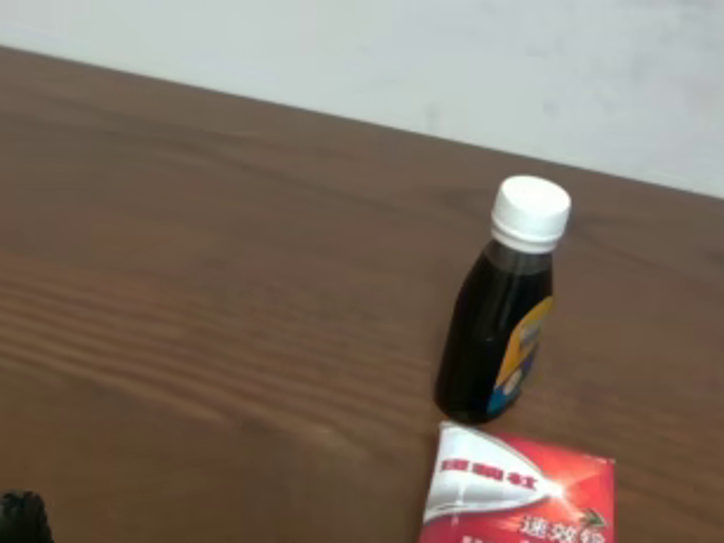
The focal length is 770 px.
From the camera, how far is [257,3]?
57.8cm

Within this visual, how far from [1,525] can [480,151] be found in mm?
547

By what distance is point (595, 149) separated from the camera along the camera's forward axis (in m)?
0.580

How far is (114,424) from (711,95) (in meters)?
0.458

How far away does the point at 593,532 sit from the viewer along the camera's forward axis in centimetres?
26.2

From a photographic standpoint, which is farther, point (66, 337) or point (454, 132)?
point (454, 132)

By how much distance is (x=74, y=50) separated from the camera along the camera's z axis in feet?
2.080

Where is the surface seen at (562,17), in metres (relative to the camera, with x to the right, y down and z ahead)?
(0.143, -0.181, 0.533)

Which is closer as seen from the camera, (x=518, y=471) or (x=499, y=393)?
(x=518, y=471)

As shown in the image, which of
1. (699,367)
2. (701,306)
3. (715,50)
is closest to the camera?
(699,367)

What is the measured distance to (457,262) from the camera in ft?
1.519

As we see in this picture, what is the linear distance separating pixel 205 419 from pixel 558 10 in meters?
0.378

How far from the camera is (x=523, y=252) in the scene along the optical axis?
30.6 cm

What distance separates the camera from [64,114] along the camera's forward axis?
22.28 inches

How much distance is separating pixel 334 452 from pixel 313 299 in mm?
109

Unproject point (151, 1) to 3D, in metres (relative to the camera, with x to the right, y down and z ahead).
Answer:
(-0.163, -0.210, 0.596)

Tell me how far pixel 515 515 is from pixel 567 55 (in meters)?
0.385

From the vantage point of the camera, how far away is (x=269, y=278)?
0.425 metres

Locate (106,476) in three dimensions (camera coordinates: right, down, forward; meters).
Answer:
(-0.099, 0.080, 0.304)

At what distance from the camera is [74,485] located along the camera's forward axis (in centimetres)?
29.8

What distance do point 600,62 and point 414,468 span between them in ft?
1.168

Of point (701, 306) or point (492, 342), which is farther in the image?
point (701, 306)

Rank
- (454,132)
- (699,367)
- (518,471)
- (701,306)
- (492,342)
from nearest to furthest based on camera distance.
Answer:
1. (518,471)
2. (492,342)
3. (699,367)
4. (701,306)
5. (454,132)
